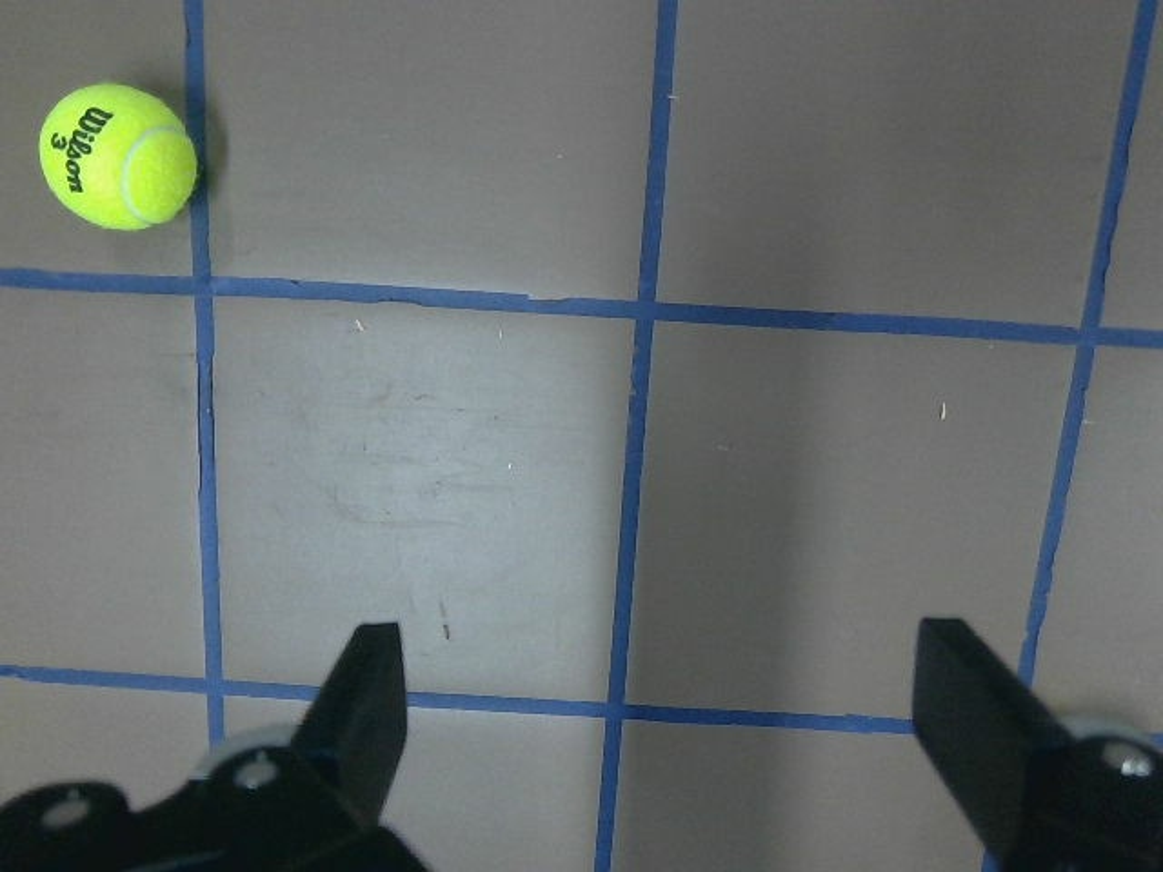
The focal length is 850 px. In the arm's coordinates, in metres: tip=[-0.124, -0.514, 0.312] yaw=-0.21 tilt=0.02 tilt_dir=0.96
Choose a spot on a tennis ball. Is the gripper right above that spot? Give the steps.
Tennis ball: at (119, 157)
Going straight down, the gripper lands at: (625, 398)
Error right in the image ≈ -0.230 m
Error up in the image ≈ 0.123 m
Image right, in the arm's axes = (cos(yaw), sin(yaw)) = (cos(-0.21), sin(-0.21)) = (0.978, -0.208)
Image up, in the arm's axes = (-sin(yaw), cos(yaw)) = (0.208, 0.978)
Move = error right * image right + error up * image up = -0.230 * (0.978, -0.208) + 0.123 * (0.208, 0.978) = (-0.199, 0.168) m
Target = tip + move = (-0.124, -0.514) + (-0.199, 0.168) = (-0.323, -0.346) m
Length of the move = sqrt((-0.199)^2 + 0.168^2) = 0.260 m
Lined up (within 0.02 m)? 0.260 >= 0.02, so no
